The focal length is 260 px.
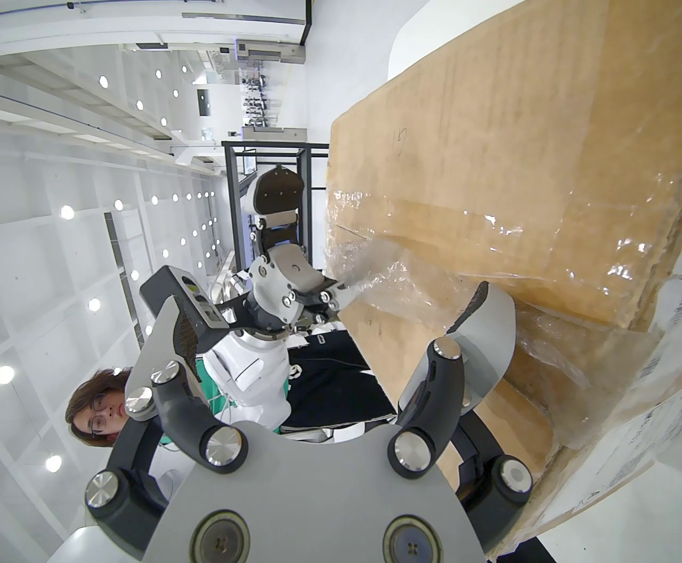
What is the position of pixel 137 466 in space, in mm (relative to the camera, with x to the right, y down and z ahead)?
(-52, 53, 66)

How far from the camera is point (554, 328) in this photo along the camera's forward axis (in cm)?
8.0

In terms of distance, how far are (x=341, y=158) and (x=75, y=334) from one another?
4737mm

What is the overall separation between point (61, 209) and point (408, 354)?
4955 millimetres

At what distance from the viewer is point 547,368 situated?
8.2cm

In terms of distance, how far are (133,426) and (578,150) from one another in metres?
0.161

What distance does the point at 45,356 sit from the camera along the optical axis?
2.939m

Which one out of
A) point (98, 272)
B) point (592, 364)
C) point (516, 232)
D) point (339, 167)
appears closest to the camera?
point (592, 364)

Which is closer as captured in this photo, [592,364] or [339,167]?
[592,364]

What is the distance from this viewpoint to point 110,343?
12.504ft

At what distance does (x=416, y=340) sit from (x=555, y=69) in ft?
0.497

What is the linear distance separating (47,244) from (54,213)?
1.491 feet

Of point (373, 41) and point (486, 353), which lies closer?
point (486, 353)

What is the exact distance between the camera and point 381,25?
69.39 inches

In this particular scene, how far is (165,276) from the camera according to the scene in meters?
0.187

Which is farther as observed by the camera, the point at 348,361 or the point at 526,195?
the point at 348,361

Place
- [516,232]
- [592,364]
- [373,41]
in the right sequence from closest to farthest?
[592,364], [516,232], [373,41]

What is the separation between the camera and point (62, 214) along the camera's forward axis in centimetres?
332.2

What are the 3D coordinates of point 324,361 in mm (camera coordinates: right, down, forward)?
(-18, 326, 928)

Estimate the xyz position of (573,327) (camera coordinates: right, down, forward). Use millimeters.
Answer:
(80, 18, 78)

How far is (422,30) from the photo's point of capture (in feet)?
1.171

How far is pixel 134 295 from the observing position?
4.386 m

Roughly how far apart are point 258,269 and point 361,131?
0.521ft
